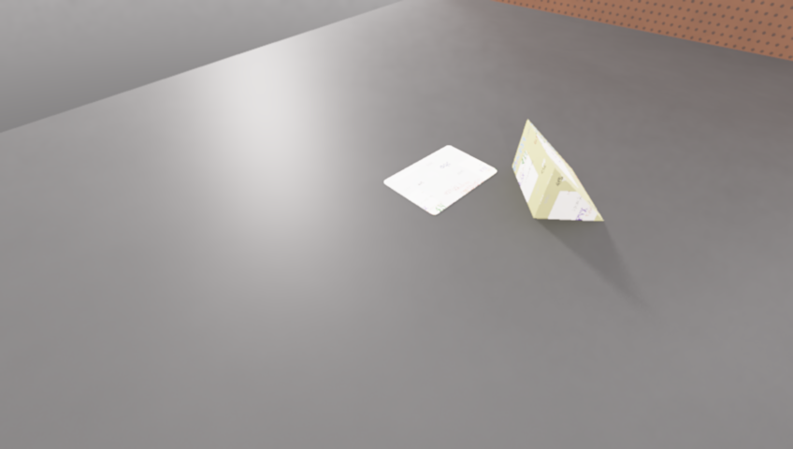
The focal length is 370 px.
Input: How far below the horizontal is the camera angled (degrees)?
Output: 43
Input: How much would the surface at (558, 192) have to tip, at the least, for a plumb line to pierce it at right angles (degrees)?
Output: 90
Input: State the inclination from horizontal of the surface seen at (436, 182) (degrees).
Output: 0
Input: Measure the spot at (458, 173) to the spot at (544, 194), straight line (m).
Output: 0.08
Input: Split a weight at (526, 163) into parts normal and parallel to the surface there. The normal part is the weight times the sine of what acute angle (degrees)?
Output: 0
